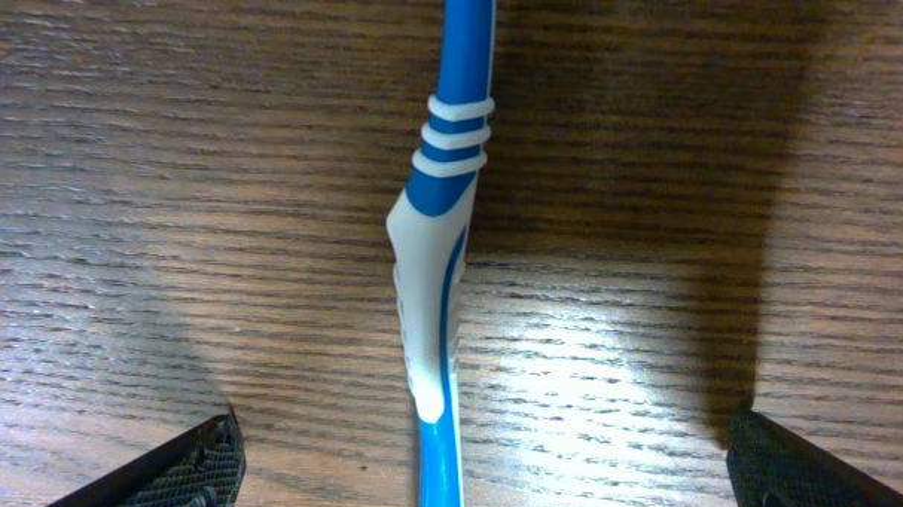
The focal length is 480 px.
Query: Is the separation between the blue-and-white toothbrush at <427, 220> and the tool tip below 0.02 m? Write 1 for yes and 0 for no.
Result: 0
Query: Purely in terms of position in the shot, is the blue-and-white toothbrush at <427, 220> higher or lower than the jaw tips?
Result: higher
